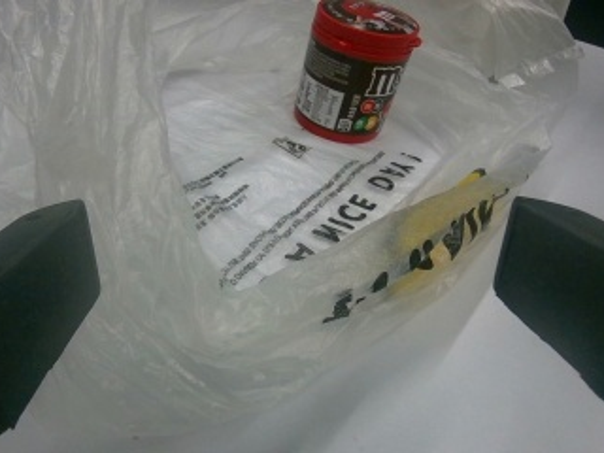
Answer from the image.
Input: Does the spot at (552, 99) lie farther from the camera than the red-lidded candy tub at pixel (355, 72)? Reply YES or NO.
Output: YES
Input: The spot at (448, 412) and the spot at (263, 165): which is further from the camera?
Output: spot at (263, 165)
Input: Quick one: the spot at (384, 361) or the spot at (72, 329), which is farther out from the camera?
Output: spot at (384, 361)
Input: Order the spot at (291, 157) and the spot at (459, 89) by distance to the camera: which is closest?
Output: spot at (291, 157)
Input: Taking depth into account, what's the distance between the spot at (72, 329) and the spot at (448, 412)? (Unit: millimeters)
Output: 142
